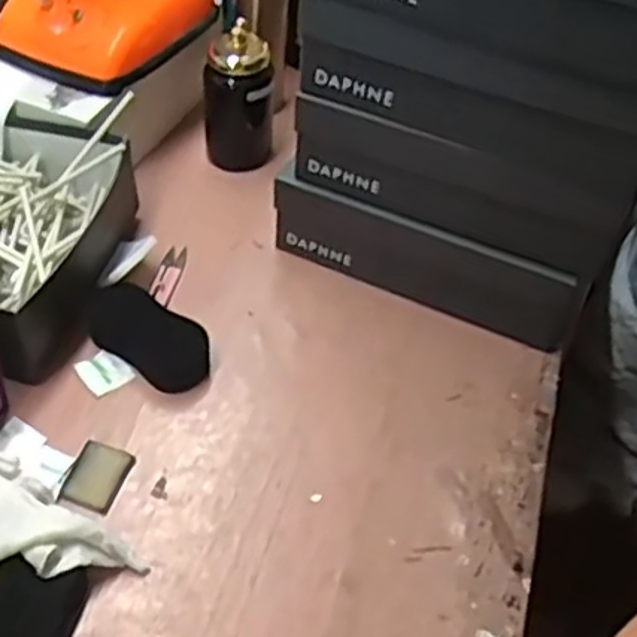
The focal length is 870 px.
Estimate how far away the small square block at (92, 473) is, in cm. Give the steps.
Endpoints: (113, 446), (79, 507)
True size ≈ 5.9 cm
Apparent size = √((113 - 79)² + (507 - 446)²) = 70 px
Distance from the camera = focal length · true size / apparent size = 870 · 5.9 / 70 = 73.3 cm
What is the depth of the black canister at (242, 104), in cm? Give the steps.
Endpoints: (238, 18), (238, 172)
True size ≈ 17.2 cm
Apparent size = 172 - 18 = 154 px
Distance from the camera = focal length · true size / apparent size = 870 · 17.2 / 154 = 97.2 cm
